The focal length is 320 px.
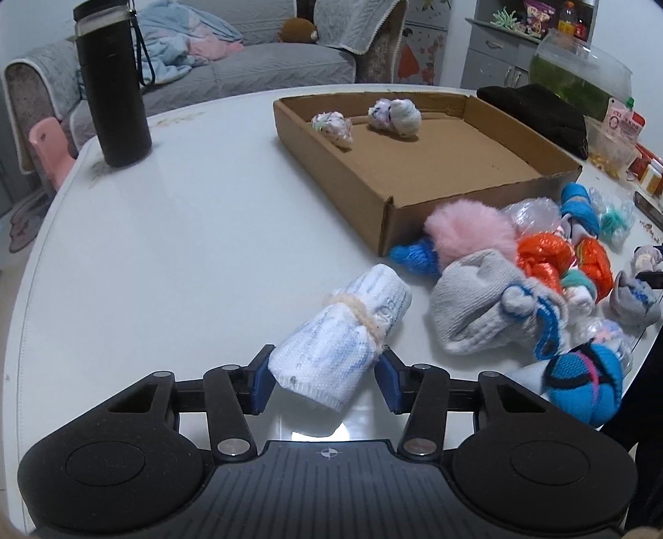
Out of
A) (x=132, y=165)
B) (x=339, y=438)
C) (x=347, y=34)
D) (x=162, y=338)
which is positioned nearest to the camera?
(x=339, y=438)

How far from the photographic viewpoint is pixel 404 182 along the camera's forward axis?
11.65 inches

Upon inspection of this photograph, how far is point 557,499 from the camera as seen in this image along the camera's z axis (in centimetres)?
3.4

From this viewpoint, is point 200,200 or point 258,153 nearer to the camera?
point 200,200

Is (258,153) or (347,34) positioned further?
(347,34)

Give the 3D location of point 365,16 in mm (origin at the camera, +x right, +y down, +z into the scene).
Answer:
(142, -1047, 989)

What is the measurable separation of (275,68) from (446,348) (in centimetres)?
123.3

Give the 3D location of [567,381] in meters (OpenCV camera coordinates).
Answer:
(0.122, 0.056, 0.122)

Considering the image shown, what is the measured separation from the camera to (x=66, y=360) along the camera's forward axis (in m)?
0.152

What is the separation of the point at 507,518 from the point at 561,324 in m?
0.163

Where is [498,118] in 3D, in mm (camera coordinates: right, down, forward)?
(250, -228, 386)

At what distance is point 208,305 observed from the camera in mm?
193

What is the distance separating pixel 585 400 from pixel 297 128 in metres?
0.308

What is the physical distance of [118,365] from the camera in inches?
6.19

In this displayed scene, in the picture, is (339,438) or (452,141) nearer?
(339,438)

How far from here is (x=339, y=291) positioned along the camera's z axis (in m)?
0.158

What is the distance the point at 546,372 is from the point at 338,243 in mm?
167

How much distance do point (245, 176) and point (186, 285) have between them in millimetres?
143

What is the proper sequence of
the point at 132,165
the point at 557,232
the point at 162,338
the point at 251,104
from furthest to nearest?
1. the point at 251,104
2. the point at 132,165
3. the point at 557,232
4. the point at 162,338

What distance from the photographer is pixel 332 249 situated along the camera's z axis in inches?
9.16

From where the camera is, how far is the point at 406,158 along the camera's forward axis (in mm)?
332

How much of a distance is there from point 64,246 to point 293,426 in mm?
271

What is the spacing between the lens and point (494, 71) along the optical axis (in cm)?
126.2
